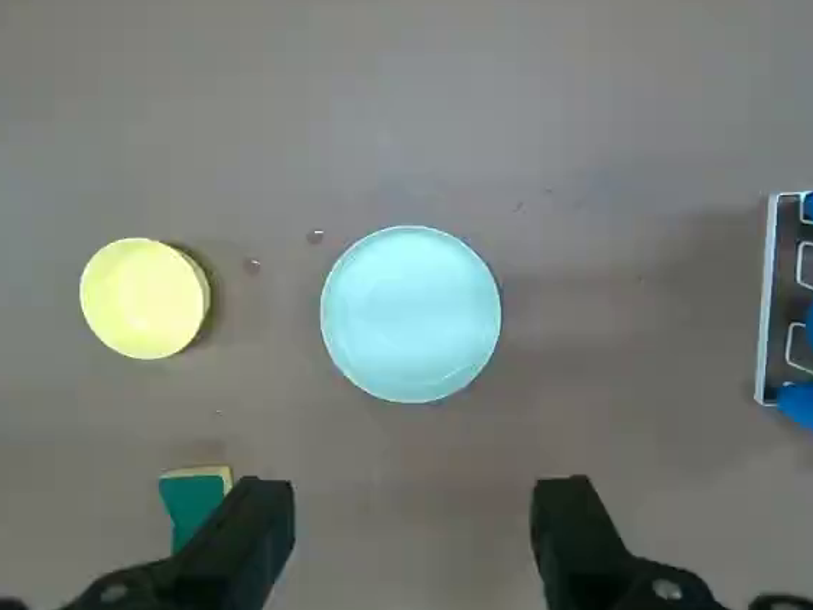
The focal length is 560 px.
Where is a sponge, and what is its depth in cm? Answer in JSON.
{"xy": [195, 492], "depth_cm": 59.3}
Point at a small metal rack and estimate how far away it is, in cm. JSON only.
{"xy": [779, 301], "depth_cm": 58.3}
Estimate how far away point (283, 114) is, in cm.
54.9
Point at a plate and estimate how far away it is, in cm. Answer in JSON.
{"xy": [410, 312], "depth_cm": 58.4}
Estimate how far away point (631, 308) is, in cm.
59.0
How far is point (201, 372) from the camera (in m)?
0.60
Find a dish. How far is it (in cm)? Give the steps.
Pixel: (143, 298)
Opposite edges: (84, 268), (201, 327)
Size in the image = sqrt((201 - 84)**2 + (327 - 268)**2) = 131 px
Real size ~ 12.1 cm
Depth = focal length * real size / size in the image = 560 * 12.1 / 131 = 51.7 cm
